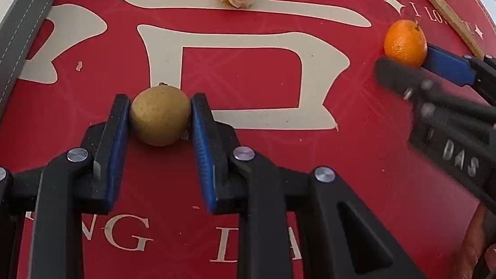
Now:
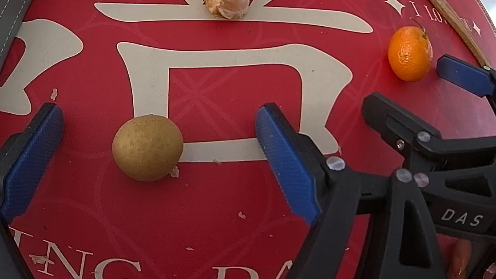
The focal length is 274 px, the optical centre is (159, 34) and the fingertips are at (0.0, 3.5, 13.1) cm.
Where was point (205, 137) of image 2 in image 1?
[213, 106]
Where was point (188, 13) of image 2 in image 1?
[201, 2]
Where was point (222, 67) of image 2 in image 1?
[230, 48]
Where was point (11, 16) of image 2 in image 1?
[42, 1]
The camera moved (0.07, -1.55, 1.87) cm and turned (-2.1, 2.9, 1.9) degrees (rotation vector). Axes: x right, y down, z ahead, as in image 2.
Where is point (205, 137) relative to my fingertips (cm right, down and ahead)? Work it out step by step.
In image 1: (213, 106)
Lens distortion: too large to triangulate
Depth by eye ≈ 11.2 cm
Right of the camera ≈ 2.0 cm
Down from the camera ≈ 4.5 cm
Offset = (right, down, depth) − fingertips = (2.0, 4.5, 11.2) − (0.0, 3.5, 13.1) = (2.0, 1.0, -1.9) cm
Would the fingertips close on that exact spot? maybe
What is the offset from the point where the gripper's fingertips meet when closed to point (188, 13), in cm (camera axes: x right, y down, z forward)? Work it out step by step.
In image 1: (201, 2)
Lens distortion: small
With the camera's turn undone = (201, 2) rotated by (2.1, -2.9, -1.9) degrees = (186, -9)
Parallax in y = -9 − 13 = -22 px
Pixels from centre = -9 − 34 = -43 px
Depth = (focal length × move down − pixels from centre × move ahead) / parallax = (274 × (-1.55) − (-43) × 1.87) / (-22) = (-424.7 − (-80.41)) / (-22) = -344.29 / (-22) = 15.6 cm
Right of the camera = (x − centre x) × depth / focal length = (188 − 159) × 15.6 / 274 = 1.7 cm
Down from the camera = (y − centre y) × depth / focal length = (13 − 34) × 15.6 / 274 = -1.2 cm
Offset = (right, down, depth) − fingertips = (1.7, -1.2, 15.6) − (0.0, 3.5, 13.1) = (1.7, -4.7, 2.5) cm
Would the fingertips close on that exact spot? no
